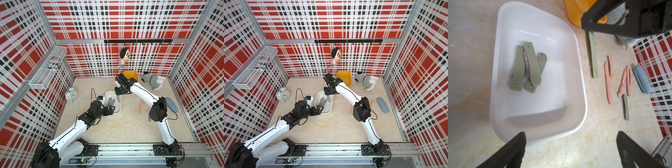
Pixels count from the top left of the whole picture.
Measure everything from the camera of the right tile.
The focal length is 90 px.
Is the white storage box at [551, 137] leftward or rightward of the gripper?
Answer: Pretty sure it's left.
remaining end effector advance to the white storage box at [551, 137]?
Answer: About 37 mm along the axis.
